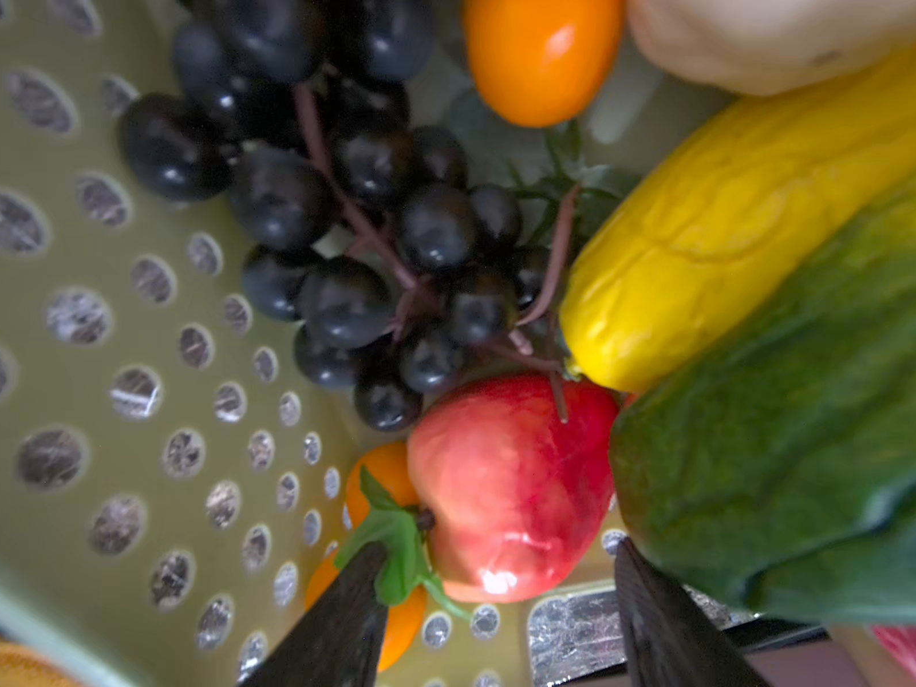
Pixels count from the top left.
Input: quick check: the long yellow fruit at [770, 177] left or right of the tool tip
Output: Right
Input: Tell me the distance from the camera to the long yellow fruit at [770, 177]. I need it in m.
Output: 0.07 m
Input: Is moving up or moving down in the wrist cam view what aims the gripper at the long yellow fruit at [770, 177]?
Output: Up
